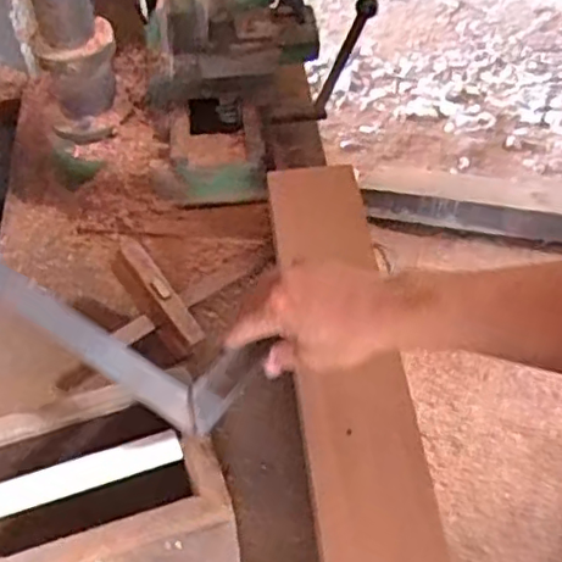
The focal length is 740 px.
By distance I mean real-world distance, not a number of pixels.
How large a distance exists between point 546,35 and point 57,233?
225.6cm

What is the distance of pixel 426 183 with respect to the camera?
1.952 meters

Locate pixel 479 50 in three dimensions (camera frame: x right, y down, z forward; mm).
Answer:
(685, -794, 2591)

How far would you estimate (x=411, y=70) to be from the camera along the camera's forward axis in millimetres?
2511

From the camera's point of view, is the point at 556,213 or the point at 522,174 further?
the point at 522,174

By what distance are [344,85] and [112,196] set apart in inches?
66.79

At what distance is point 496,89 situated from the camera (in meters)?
2.429

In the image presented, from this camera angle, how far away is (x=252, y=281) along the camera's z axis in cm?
86.4

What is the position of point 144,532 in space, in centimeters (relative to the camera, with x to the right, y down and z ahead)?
(-10.5, 19.4, 56.0)

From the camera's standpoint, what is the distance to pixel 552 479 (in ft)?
4.986

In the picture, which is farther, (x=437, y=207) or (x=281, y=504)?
(x=437, y=207)

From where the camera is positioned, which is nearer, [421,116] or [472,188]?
[472,188]

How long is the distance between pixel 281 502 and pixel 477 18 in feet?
7.996

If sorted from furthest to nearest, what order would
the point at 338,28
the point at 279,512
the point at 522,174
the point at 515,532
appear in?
the point at 338,28 → the point at 522,174 → the point at 515,532 → the point at 279,512

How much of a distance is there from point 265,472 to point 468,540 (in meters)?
0.866

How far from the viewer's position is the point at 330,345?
569mm

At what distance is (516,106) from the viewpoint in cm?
237.6

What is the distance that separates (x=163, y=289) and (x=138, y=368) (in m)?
0.203

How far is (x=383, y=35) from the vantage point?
2.656m

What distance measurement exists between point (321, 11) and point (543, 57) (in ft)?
2.618

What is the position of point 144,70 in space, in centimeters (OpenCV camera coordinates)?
(-18.0, -27.7, 97.7)

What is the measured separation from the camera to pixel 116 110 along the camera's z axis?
3.142ft

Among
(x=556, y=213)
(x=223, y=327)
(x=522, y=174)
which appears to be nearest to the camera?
(x=223, y=327)
